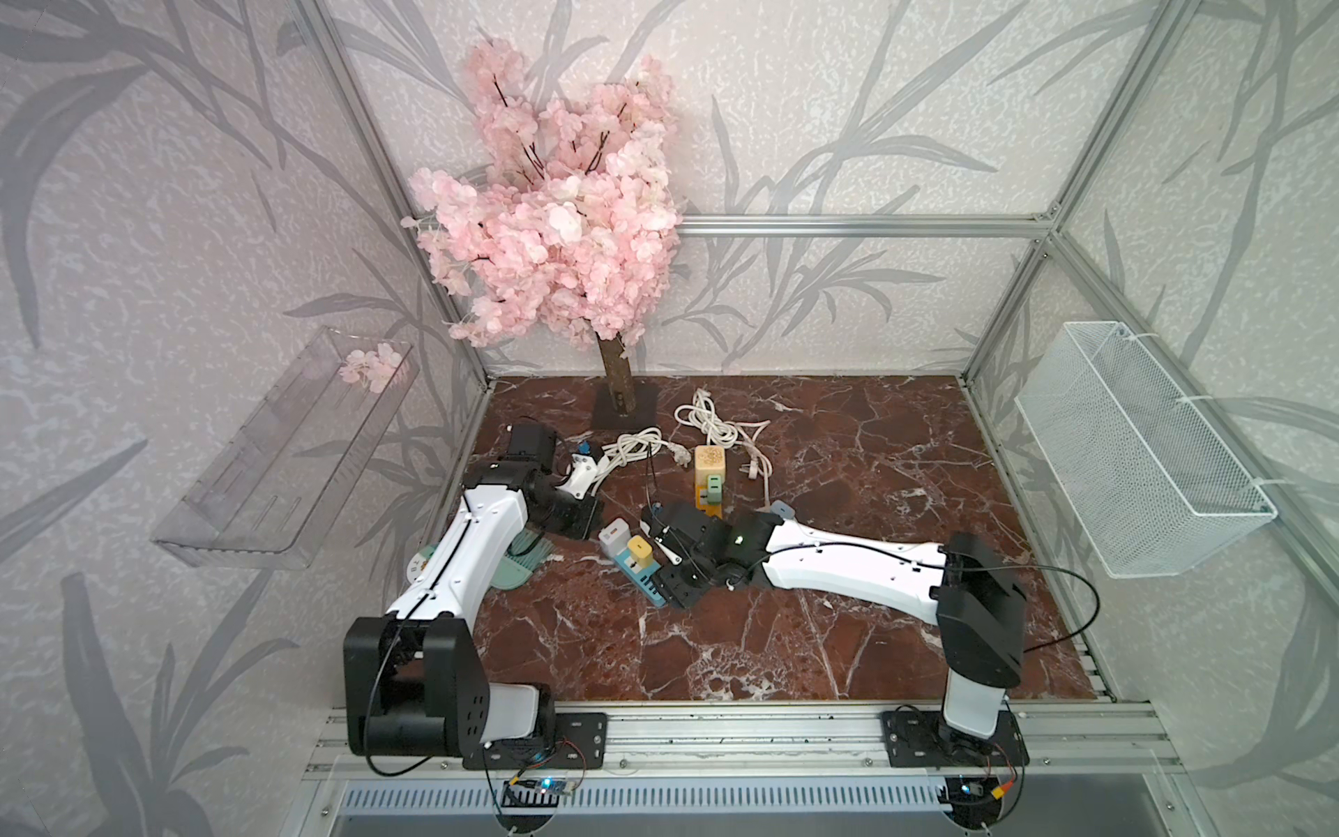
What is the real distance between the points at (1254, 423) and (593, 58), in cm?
102.3
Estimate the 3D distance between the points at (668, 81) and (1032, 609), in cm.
104.7
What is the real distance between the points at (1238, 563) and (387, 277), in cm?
135.0
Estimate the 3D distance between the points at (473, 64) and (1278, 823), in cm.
143.7
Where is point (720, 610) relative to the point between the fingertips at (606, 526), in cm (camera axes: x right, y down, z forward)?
18.9, 15.1, 3.6
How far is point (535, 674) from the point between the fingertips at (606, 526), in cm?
25.4
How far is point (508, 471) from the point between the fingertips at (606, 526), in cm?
27.3
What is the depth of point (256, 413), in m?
0.66
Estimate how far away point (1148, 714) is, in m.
0.79
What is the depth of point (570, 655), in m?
0.83
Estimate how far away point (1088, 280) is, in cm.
86.5
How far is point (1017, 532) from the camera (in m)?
0.97
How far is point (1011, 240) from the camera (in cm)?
100.5
